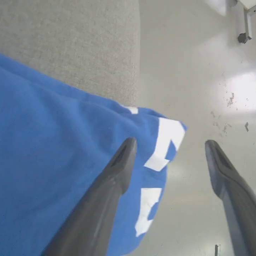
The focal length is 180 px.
estimated 3D distance, the garment seen at column 25, row 142 to pixel column 33, row 101 - 33 mm.
pixel column 21, row 13 depth - 151 mm.
the garment seen at column 25, row 142 depth value - 149 mm.
pixel column 33, row 101 observed depth - 153 mm.
which farther pixel column 107, row 27 or pixel column 28, row 236 - Pixel column 107, row 27.
